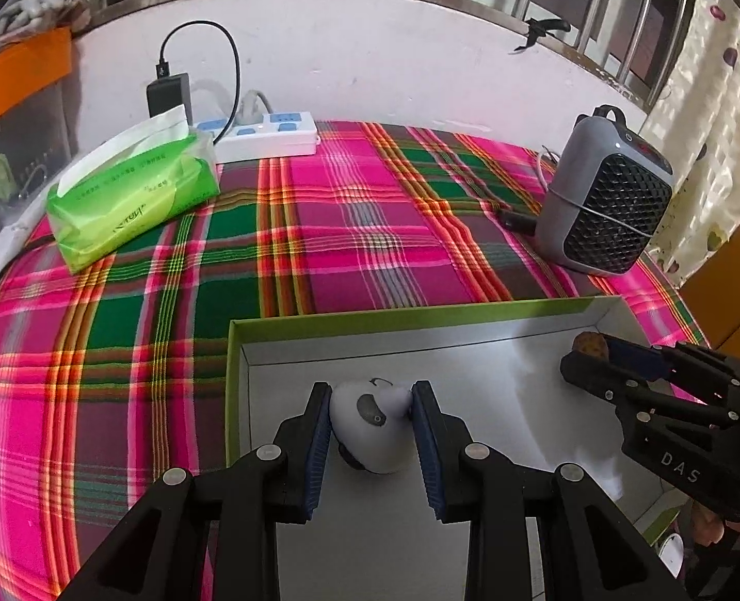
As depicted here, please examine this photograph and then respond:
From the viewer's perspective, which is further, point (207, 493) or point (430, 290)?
point (430, 290)

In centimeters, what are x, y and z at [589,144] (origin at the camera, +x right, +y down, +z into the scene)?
(15.2, -11.0, 16.2)

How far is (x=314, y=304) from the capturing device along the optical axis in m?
0.170

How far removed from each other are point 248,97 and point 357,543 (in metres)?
0.378

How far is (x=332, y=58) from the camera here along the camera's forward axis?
1.074 feet

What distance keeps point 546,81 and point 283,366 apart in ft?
1.838

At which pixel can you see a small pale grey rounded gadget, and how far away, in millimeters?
(371,429), 104 millimeters

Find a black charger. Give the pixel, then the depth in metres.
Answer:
(167, 94), 0.207 metres

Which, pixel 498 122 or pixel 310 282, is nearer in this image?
pixel 310 282

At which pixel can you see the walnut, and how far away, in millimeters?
(589, 343), 154 millimeters

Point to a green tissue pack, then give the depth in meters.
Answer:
(129, 192), 0.170 meters

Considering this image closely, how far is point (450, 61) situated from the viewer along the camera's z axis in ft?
1.138

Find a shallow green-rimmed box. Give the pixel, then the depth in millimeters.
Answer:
(320, 319), 126 millimeters

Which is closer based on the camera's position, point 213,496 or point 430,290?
point 213,496

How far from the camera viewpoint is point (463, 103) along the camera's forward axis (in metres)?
0.402

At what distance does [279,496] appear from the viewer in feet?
0.204

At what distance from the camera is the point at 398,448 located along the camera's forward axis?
0.344ft

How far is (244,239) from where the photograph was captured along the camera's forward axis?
196 millimetres

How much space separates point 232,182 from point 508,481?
0.903ft

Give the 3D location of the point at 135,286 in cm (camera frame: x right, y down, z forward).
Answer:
(-14.5, -1.0, 15.8)

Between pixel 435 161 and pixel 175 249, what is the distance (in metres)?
0.280

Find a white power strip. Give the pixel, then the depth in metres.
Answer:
(268,135), 0.263 metres

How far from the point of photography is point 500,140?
457 millimetres
